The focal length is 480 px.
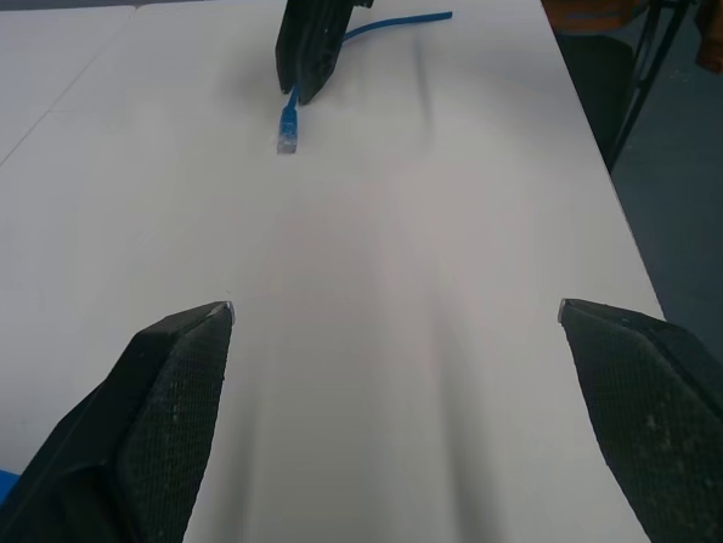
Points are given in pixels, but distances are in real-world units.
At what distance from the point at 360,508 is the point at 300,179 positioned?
195mm

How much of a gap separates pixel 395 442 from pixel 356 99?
25.7cm

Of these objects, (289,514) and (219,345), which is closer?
(219,345)

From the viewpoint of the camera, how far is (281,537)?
16.8 cm

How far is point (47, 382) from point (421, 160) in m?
0.236

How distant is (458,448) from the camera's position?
0.609 ft

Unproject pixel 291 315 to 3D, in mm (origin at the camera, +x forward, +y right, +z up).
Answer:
(232, -34, -21)

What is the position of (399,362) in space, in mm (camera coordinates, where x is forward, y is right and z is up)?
(212, 17, -40)

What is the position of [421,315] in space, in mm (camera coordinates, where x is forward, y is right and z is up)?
(228, 28, -21)

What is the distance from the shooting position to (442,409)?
19.6 centimetres

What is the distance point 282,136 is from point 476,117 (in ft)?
0.446

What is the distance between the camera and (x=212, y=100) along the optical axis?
1.202 ft

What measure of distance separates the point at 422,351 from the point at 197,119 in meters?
0.249

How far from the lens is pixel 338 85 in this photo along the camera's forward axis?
367 millimetres

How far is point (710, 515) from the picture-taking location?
61 mm

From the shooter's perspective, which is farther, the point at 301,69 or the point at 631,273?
the point at 301,69

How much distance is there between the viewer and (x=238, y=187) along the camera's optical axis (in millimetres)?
298

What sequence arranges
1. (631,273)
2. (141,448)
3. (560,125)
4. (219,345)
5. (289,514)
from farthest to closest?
(560,125) → (631,273) → (289,514) → (219,345) → (141,448)

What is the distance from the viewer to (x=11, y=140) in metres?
0.357

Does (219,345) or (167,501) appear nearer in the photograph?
(167,501)

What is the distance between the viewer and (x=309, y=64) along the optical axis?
1.109ft

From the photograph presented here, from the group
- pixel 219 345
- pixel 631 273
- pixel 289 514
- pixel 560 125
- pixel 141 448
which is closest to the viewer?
pixel 141 448

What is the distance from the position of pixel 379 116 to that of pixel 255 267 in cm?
15.3
